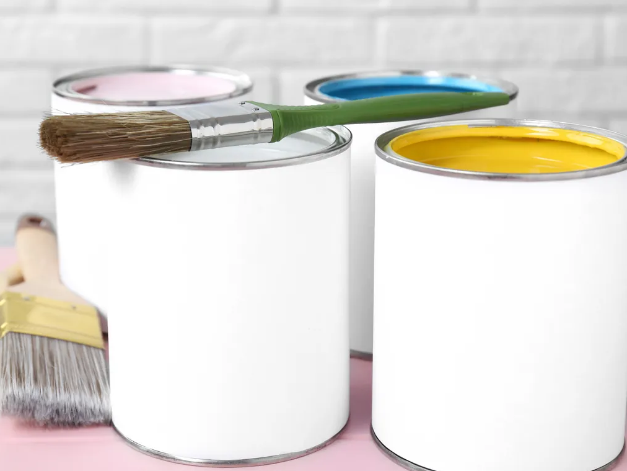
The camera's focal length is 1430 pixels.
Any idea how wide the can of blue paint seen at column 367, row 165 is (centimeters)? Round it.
11
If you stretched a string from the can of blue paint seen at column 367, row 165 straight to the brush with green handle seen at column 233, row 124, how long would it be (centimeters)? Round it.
11
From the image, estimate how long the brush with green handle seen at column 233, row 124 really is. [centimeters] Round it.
20
